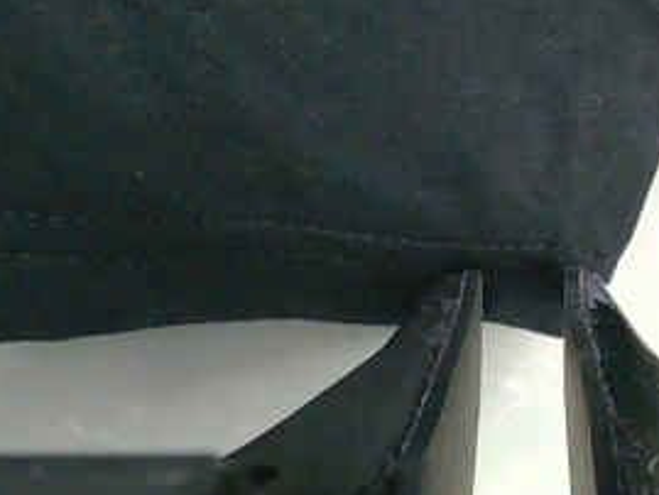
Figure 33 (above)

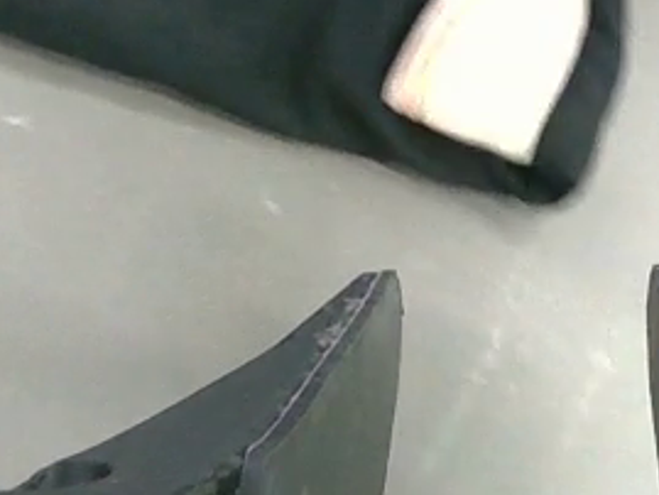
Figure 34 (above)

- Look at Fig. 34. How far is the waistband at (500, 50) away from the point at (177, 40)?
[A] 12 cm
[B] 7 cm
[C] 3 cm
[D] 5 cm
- B
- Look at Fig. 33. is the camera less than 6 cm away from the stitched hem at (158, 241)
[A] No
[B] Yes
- A
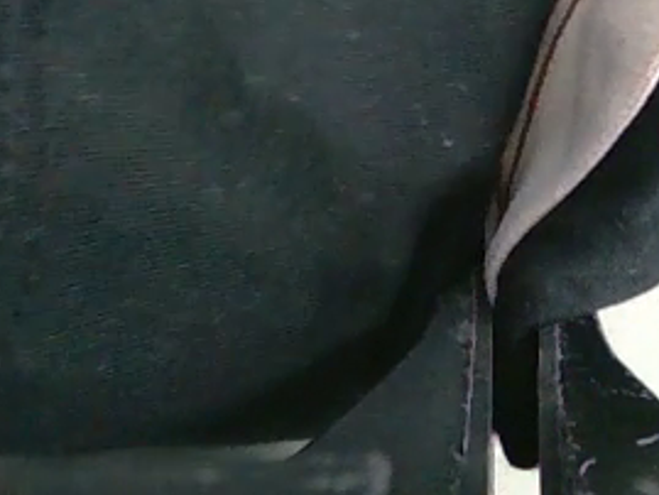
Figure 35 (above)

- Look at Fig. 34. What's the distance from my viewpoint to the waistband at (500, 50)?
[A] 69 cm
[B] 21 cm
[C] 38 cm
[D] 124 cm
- B
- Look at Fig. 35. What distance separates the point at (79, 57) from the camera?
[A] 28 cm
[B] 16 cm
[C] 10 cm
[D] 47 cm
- C
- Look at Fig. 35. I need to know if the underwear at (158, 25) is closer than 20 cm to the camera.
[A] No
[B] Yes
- B
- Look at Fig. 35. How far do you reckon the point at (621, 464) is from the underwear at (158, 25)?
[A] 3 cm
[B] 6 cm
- B
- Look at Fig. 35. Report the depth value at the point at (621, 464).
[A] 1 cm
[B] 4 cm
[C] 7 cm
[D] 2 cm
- C
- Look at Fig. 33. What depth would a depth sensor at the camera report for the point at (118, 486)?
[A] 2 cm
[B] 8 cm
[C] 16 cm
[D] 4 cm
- D
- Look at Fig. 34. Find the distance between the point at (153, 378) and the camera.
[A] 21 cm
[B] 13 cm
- A
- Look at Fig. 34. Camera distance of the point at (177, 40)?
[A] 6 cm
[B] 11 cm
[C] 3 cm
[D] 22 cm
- D
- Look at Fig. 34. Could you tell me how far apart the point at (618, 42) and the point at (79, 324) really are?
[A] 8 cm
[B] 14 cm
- B
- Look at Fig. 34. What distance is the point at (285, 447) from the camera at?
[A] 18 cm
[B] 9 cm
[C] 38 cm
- B
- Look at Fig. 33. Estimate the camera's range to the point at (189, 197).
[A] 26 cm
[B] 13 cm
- B
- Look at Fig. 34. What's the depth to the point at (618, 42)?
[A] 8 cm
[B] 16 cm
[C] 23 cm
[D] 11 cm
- C
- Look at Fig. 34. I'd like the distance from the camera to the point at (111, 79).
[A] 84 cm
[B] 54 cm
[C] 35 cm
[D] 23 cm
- D
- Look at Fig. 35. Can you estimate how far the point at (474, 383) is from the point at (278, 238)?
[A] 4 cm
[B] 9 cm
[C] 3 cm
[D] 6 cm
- C
